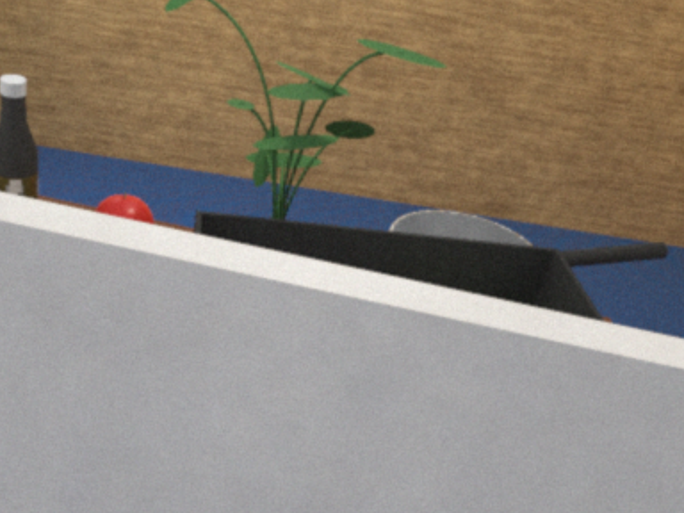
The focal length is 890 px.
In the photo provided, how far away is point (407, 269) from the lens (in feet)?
3.083

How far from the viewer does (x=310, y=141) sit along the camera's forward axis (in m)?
0.922

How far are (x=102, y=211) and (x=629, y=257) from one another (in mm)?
688

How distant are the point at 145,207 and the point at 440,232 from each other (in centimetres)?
40.4

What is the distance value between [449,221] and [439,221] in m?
0.015

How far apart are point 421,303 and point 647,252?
0.946 metres

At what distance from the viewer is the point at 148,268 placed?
0.315m

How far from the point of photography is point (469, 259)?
943 millimetres

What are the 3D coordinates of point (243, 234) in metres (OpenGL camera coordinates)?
(-0.099, 0.023, -0.892)

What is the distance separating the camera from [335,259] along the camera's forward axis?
92.2 cm

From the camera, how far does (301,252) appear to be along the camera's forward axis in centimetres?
91.2

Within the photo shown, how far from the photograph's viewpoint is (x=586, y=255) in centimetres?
117.8

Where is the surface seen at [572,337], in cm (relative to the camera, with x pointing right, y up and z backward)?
(8.0, -2.9, -31.8)

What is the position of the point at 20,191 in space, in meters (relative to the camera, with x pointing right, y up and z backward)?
(-0.402, 0.083, -1.090)

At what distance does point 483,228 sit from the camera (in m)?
1.235

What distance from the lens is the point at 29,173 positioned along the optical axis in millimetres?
1088
